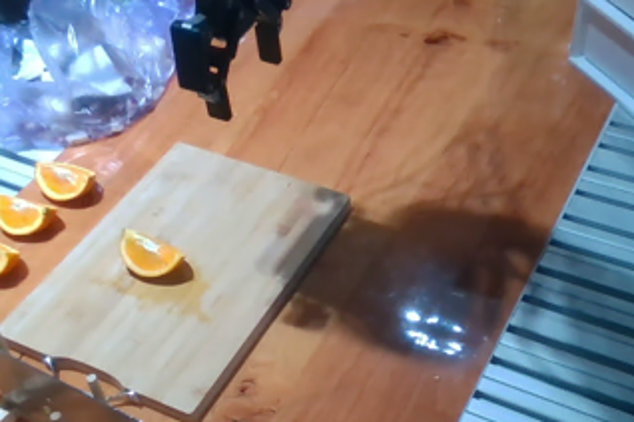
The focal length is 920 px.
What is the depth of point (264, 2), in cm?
78.6
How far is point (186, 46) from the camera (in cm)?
73.5
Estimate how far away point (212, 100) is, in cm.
78.7
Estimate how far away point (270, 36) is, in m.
0.84
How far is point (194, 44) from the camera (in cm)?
73.0
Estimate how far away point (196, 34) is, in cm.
72.3
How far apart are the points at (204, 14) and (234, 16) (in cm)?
2.7
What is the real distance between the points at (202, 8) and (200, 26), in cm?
2.7
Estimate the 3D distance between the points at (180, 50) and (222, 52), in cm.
3.9
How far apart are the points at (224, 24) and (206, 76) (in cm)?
4.6
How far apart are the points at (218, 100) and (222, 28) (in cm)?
6.4
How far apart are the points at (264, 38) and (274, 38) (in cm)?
1.1
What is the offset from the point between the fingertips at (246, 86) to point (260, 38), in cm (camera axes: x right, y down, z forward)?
1.2, -4.7, 1.0
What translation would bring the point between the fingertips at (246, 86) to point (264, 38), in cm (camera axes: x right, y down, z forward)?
1.6, -4.6, 0.8
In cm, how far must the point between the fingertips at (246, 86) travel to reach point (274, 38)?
5.1
